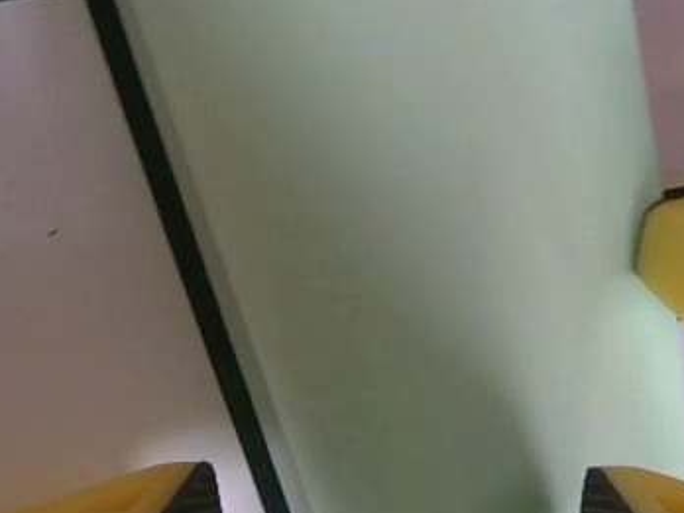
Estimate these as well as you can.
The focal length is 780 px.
From the viewpoint of this photo, pixel (205,95) is 0.11 meters away.
The distance from the camera to pixel (651,215) is 0.14 meters.
In camera coordinates, pixel (24,211) has a depth of 0.09 meters.
